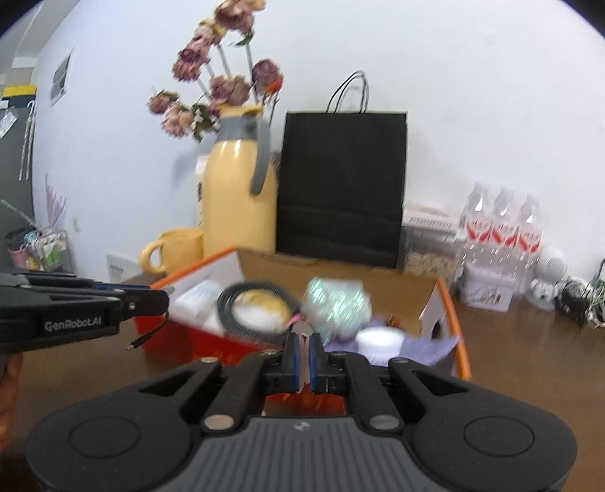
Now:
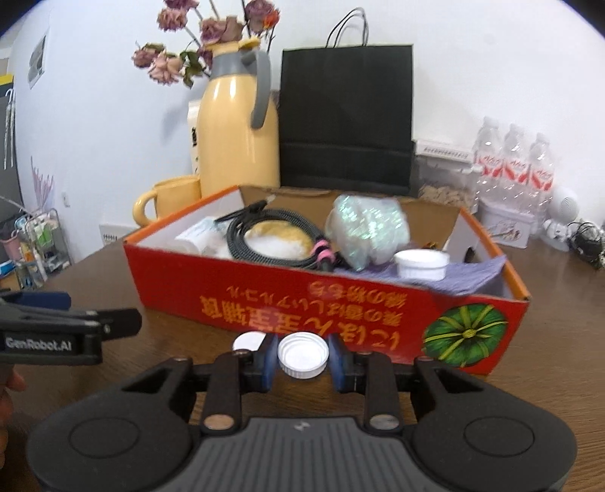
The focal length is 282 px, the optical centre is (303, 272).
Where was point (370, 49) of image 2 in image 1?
[367, 116]
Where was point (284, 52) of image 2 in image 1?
[288, 114]
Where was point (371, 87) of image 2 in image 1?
[365, 155]
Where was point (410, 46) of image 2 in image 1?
[405, 114]
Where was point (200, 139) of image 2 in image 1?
[205, 196]
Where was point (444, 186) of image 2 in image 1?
[431, 252]
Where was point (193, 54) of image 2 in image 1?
[204, 107]
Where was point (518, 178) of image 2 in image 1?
[505, 241]
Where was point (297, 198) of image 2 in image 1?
[287, 264]
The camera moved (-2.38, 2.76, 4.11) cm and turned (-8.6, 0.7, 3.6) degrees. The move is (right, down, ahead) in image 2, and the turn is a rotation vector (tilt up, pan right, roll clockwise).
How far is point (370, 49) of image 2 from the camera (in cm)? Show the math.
In image 1: (367, 116)
Lens distortion: too large to triangulate
Depth by eye ~ 36.2 cm
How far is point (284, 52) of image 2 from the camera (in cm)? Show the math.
In image 1: (288, 114)
Lens distortion: too large to triangulate
Depth by eye ~ 41.7 cm
